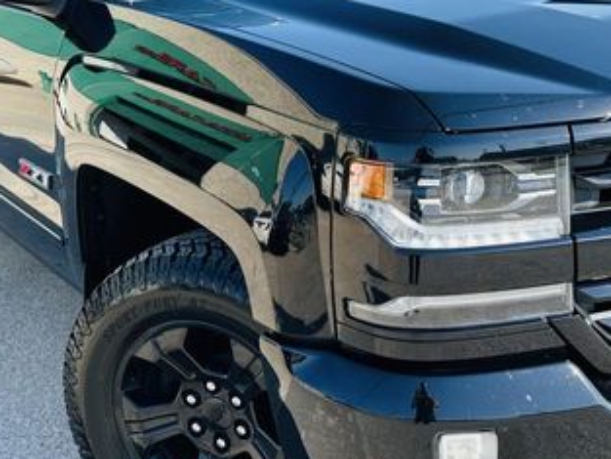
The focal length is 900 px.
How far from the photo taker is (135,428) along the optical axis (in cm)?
224

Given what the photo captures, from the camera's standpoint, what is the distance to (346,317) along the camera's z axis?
1.59 metres

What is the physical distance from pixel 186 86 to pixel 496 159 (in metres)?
0.77

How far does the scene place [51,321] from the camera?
375cm

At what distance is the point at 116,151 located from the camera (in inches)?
86.7

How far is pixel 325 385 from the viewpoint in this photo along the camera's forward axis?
162 centimetres

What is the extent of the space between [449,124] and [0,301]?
9.70 ft

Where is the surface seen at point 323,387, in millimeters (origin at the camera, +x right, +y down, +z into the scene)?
(32, 279, 1618)

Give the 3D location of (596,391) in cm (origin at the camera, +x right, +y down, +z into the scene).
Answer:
(52, 29, 161)

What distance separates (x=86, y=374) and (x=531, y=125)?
1301 mm

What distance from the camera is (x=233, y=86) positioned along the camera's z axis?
71.0 inches

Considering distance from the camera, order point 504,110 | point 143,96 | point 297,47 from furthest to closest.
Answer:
point 143,96 > point 297,47 > point 504,110

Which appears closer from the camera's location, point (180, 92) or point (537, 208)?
point (537, 208)

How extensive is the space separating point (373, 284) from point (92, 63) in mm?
1142

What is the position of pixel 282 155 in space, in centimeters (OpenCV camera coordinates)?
(-4, -14, 166)

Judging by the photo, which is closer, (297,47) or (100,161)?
(297,47)

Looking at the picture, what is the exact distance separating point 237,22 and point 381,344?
84 cm

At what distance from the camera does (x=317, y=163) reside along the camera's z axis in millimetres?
1588

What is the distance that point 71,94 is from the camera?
2403 millimetres

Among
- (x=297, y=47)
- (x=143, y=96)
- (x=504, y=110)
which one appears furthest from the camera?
(x=143, y=96)

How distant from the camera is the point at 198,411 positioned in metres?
2.13

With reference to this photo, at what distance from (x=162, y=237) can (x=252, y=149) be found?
845 mm
